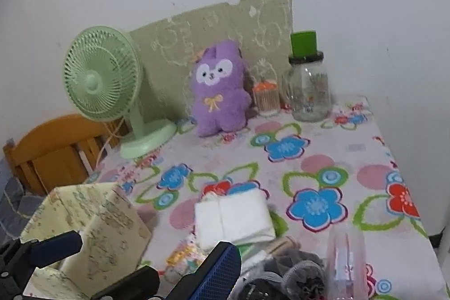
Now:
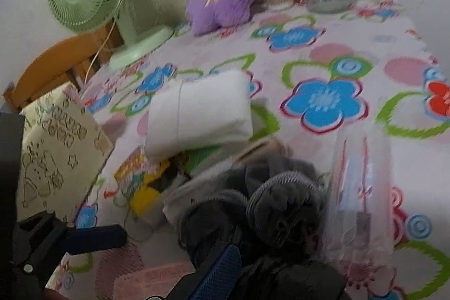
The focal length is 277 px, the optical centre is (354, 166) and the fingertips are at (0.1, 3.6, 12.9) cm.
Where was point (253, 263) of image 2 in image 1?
out of view
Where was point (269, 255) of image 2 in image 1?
out of view
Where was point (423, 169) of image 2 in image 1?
[386, 251]
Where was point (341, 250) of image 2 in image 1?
out of view
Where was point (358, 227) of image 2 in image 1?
[347, 289]
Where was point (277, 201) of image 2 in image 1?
[300, 278]
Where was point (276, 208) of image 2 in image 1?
[300, 282]
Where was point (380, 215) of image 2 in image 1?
[359, 281]
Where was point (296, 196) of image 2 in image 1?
[311, 274]
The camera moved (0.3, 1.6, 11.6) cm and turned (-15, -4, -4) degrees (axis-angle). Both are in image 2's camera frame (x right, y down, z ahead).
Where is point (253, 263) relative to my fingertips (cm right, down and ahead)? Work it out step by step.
Same point in image 1: out of view, so can't triangulate
Depth by eye: about 12.4 cm
Right of the camera: about -5.0 cm
Down from the camera: about 4.8 cm
From the fingertips = (right, down, depth) - fingertips = (-5.0, 4.8, 12.4) - (0.1, 3.6, 12.9) = (-5.1, 1.2, -0.5) cm
Between the fingers? no
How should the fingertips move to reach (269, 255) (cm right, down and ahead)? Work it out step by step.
Same point in image 1: out of view, so can't triangulate
Depth by eye: about 13.0 cm
Right of the camera: about -4.3 cm
Down from the camera: about 4.5 cm
From the fingertips = (right, down, depth) - fingertips = (-4.3, 4.5, 13.0) - (0.1, 3.6, 12.9) = (-4.4, 0.9, 0.1) cm
Between the fingers? maybe
